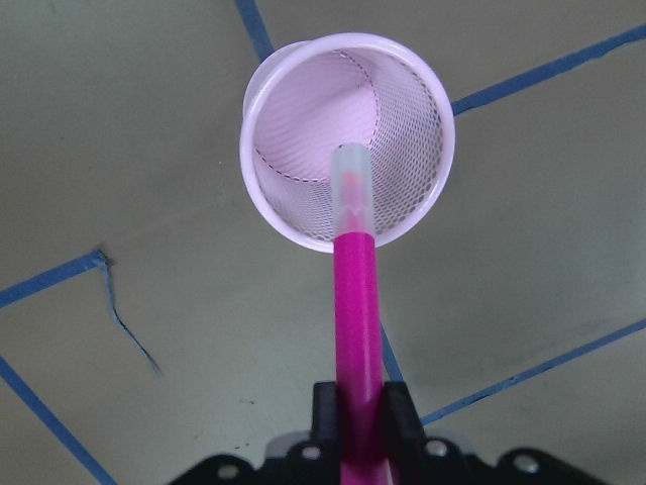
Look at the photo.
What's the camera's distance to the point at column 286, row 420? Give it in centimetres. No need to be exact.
About 37 centimetres
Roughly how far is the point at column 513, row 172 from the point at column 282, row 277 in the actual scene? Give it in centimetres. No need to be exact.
About 17 centimetres
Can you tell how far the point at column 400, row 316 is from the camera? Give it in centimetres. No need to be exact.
About 35 centimetres
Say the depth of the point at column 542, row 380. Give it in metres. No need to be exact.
About 0.41 metres
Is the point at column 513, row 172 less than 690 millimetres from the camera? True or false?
True
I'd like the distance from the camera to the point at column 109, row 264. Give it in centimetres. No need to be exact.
About 29 centimetres
